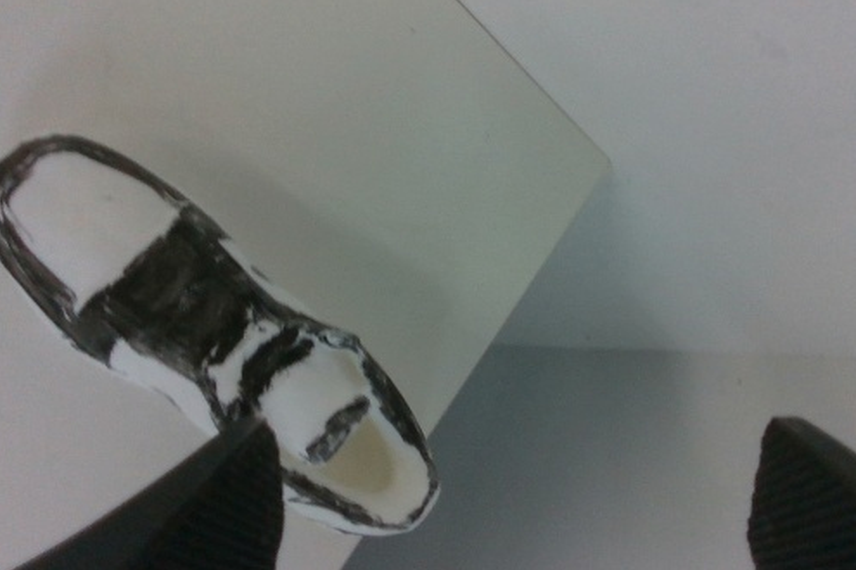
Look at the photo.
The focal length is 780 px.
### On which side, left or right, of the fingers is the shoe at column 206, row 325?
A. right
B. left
B

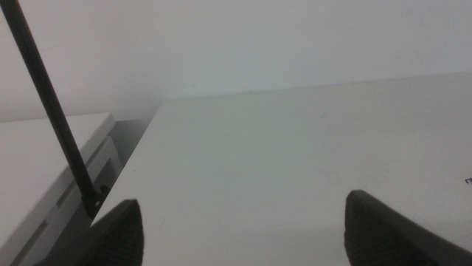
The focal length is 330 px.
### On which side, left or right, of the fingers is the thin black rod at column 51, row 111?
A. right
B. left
B

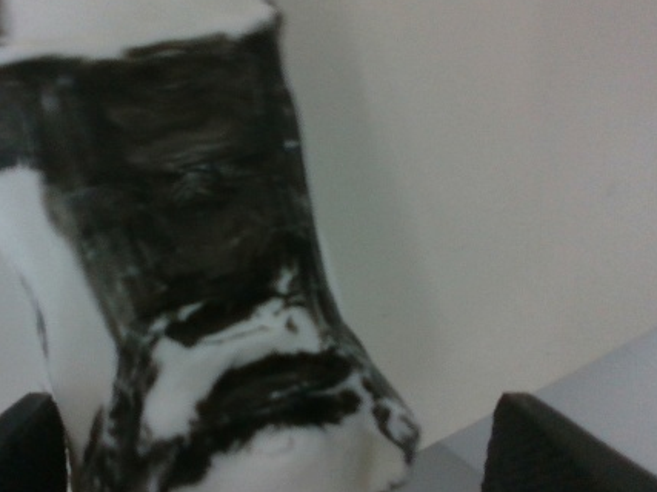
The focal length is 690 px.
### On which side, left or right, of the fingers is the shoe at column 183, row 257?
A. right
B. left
B

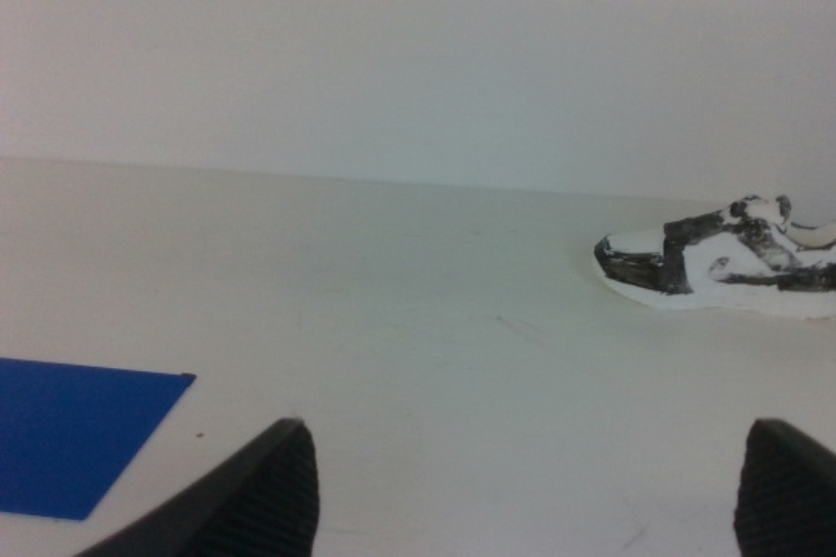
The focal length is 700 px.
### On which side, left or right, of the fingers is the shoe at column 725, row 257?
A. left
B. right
B

